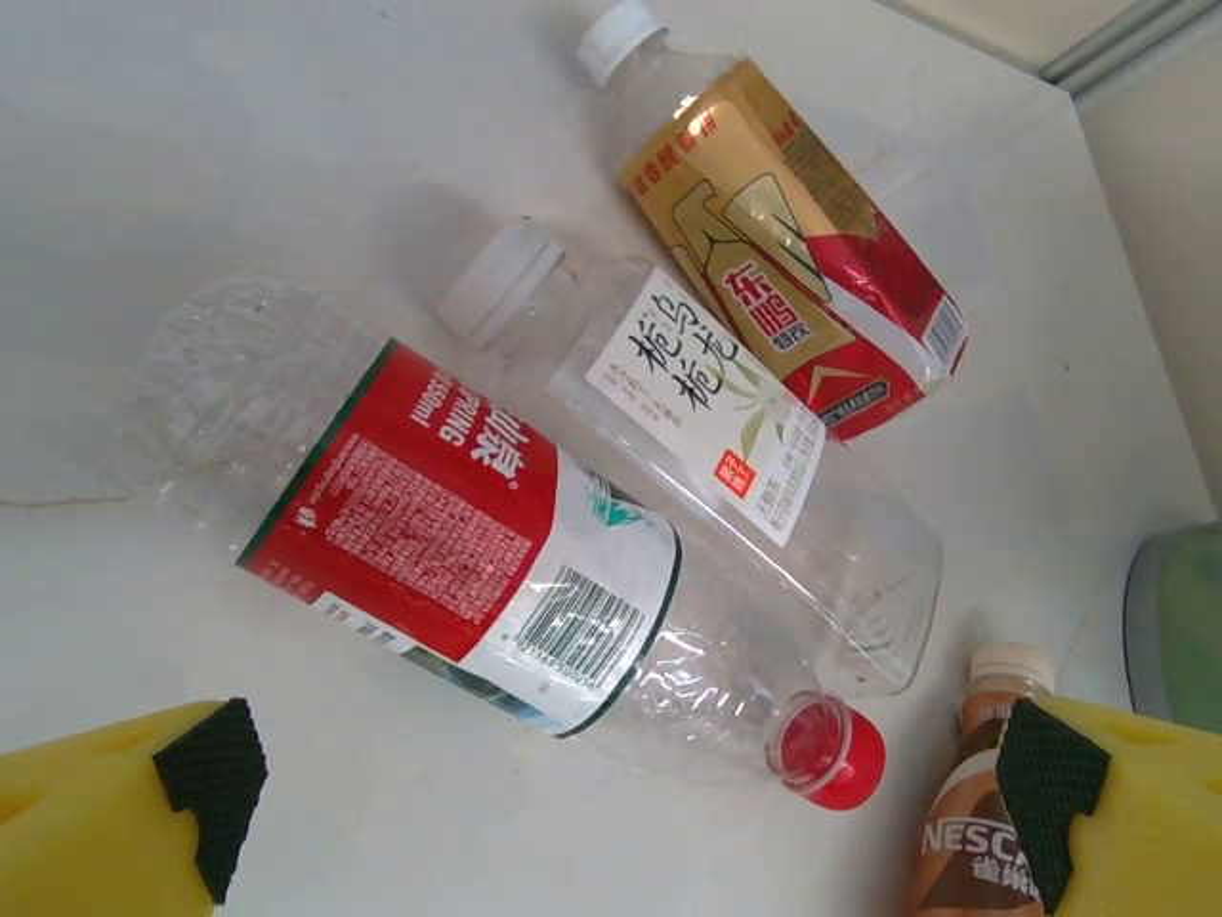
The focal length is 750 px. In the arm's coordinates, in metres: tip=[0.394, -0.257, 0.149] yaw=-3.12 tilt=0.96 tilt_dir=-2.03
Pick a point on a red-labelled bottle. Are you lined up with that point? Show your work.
Red-labelled bottle: pixel (459, 535)
Going straight down, the gripper lands at: (351, 743)
Error right in the picture ≈ 0.003 m
Error up in the picture ≈ 0.043 m
Picture right, in the arm's axes = (cos(yaw), sin(yaw)) = (cos(-3.12), sin(-3.12)) = (-1.000, -0.022)
Picture up, in the arm's axes = (-sin(yaw), cos(yaw)) = (0.022, -1.000)
Move = error right * picture right + error up * picture up = 0.003 * (-1.000, -0.022) + 0.043 * (0.022, -1.000) = (-0.002, -0.043) m
Goal = tip + move = (0.394, -0.257) + (-0.002, -0.043) = (0.392, -0.300) m
Length of the move = sqrt((-0.002)^2 + (-0.043)^2) = 0.043 m
Lined up (within 0.02 m)? 0.043 >= 0.02, so no
